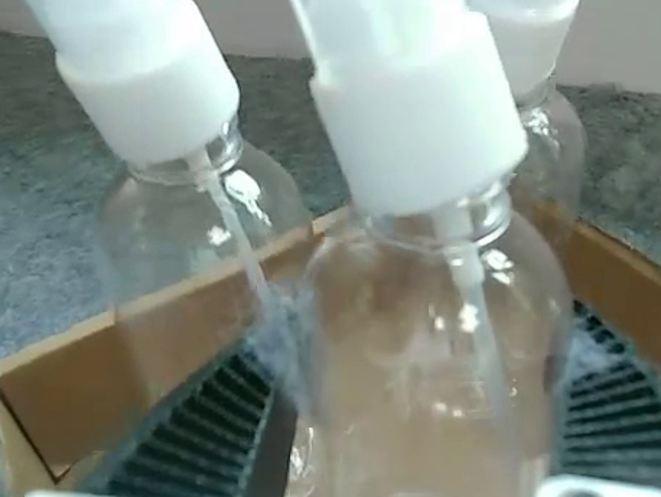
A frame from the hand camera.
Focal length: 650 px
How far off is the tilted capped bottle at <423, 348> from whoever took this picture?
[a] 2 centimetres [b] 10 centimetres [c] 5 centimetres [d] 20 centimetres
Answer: [b]
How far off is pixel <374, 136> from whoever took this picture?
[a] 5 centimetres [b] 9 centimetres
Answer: [b]
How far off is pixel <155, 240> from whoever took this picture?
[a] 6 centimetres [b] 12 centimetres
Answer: [b]
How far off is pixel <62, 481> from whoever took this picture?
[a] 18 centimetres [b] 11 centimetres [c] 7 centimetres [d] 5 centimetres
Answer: [a]
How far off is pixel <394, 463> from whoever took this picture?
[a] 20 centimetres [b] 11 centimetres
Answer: [b]
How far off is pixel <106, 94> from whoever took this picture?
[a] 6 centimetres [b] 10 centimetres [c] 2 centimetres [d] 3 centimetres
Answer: [b]
